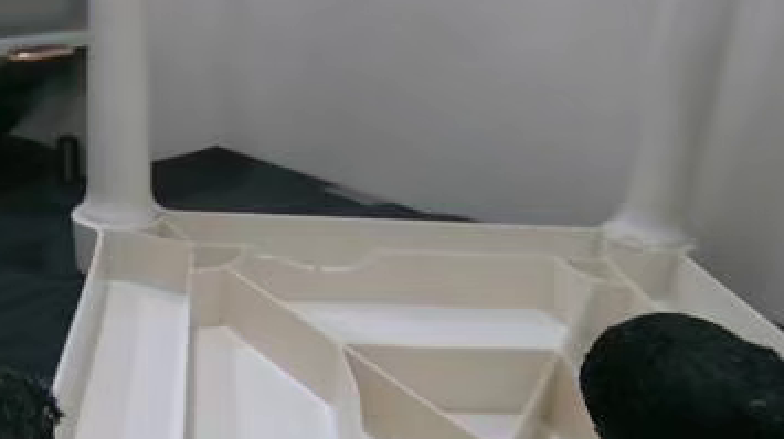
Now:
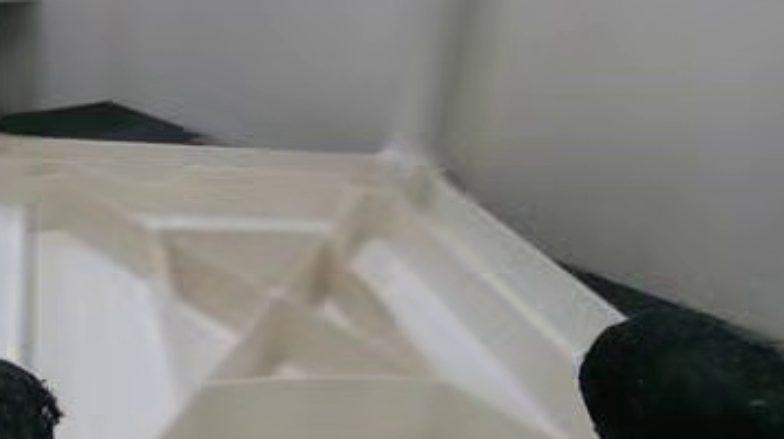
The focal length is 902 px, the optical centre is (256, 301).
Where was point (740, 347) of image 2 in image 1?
on the gripper
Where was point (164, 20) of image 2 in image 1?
[286, 60]
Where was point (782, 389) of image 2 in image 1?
on the gripper
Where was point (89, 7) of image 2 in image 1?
[194, 49]
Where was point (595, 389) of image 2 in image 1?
on the gripper
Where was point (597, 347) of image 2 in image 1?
on the gripper
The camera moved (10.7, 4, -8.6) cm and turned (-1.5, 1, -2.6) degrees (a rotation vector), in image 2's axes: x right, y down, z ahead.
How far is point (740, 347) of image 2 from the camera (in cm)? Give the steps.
Match in image 1: it moves with the camera, so can't triangulate
Depth: about 8.5 cm
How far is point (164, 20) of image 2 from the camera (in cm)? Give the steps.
Match in image 1: (286, 60)
Lens distortion: small
Without the rotation = (286, 60) rotated by (1.5, -1, 2.6) degrees = (282, 36)
Shift in x = 282 - 164 = 118 px
Pixels from centre = 282 - 256 = 26 px
Depth = (focal length * move right - pixels from centre * move ahead) / shift = (902 * 10.7 - 26 * (-8.6)) / 118 = (9651.4 - (-223.6)) / 118 = 9875 / 118 = 83.7 cm
